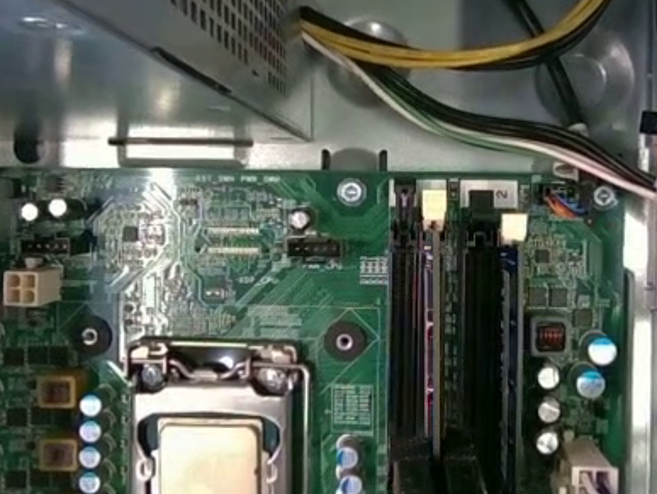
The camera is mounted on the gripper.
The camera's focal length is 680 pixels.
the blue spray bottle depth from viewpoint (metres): can't see any blue spray bottle
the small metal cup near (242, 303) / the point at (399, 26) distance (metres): not in this picture
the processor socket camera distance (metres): 0.198
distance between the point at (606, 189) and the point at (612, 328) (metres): 0.040
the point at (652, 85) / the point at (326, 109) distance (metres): 0.098
